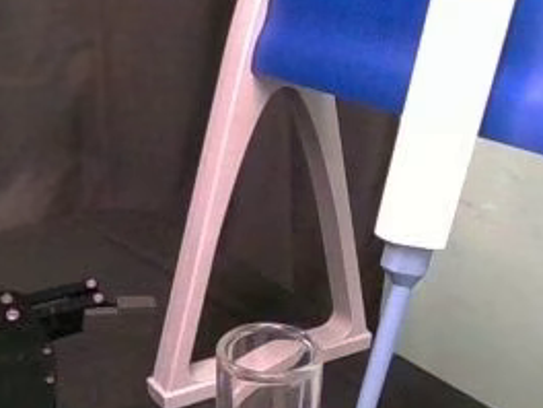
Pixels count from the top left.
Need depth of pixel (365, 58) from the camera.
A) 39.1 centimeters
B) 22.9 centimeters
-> A
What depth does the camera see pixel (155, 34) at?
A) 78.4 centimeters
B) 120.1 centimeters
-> A
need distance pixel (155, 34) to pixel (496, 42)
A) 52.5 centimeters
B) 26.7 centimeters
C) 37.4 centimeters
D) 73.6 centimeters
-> A
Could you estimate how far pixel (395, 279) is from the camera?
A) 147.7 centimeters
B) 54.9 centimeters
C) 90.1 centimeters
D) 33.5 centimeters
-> D
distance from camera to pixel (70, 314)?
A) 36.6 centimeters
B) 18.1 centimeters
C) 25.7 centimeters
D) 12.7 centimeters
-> A
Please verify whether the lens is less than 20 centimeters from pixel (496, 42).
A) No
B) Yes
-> A
